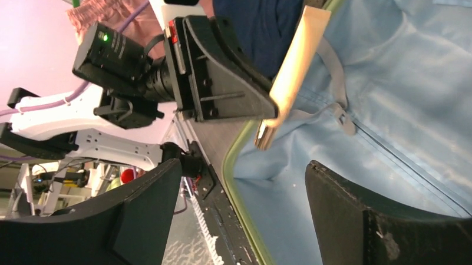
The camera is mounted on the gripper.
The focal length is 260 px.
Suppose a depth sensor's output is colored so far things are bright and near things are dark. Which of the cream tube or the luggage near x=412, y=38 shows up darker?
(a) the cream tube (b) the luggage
a
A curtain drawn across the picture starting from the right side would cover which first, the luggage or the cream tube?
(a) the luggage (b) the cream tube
a
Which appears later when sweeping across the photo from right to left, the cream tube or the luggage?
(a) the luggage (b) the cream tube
b
